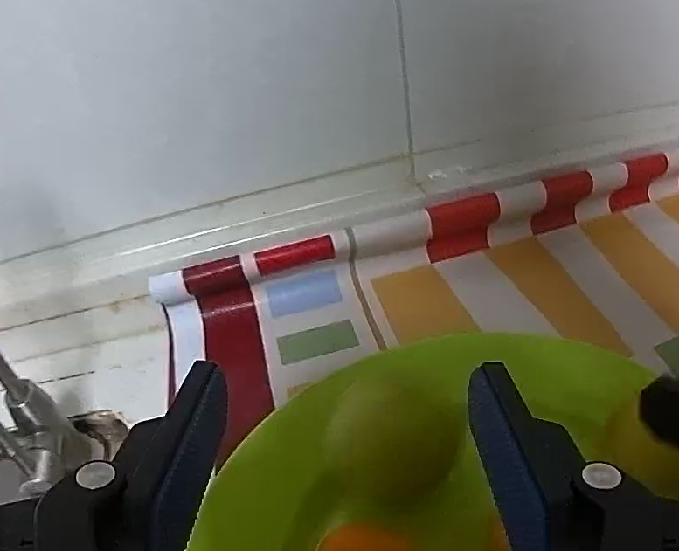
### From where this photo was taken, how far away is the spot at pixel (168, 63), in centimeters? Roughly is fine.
23cm

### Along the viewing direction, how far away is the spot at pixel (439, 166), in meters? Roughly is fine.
0.30m

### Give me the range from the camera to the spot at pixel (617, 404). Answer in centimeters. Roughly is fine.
20cm

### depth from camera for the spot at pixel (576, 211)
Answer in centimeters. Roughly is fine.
32cm

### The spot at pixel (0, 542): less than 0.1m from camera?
Yep

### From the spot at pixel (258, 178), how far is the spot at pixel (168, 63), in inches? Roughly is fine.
3in

